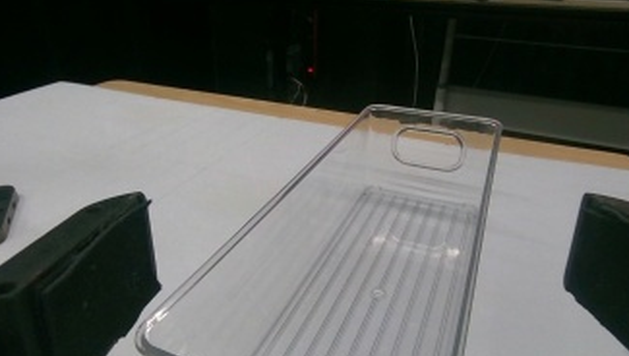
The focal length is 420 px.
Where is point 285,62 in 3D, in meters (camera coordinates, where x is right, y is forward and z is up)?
(-0.140, 2.080, 0.560)

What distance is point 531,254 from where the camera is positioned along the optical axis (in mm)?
292

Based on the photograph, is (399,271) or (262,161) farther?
(262,161)

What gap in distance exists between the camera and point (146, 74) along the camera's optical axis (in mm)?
1599

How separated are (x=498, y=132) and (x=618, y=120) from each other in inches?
62.63

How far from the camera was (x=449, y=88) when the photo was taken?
1.735 metres

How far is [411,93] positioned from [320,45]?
55.9 cm

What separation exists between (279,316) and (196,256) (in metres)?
0.084

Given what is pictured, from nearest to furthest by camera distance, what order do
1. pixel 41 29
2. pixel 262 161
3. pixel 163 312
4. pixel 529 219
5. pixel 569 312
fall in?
pixel 163 312 < pixel 569 312 < pixel 529 219 < pixel 262 161 < pixel 41 29

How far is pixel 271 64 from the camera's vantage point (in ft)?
6.326

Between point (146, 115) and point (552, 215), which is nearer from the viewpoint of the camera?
point (552, 215)

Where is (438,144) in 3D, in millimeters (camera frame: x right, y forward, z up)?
(95, 322, 26)

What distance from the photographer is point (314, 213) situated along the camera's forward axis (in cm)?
26.4

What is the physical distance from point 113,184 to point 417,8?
3.138 feet

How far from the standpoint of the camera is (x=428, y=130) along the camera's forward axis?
320mm

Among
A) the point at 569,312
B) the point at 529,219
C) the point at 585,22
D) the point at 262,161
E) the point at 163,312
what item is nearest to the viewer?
the point at 163,312

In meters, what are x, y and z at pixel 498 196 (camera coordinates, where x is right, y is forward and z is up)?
(0.161, 0.363, -0.016)

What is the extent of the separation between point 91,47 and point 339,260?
1516 mm

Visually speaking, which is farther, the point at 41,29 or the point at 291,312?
the point at 41,29

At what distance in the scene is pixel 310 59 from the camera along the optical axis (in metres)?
2.185

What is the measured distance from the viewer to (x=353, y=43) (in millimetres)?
1881

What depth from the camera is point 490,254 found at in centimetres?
29.2

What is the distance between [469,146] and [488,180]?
9.7 cm
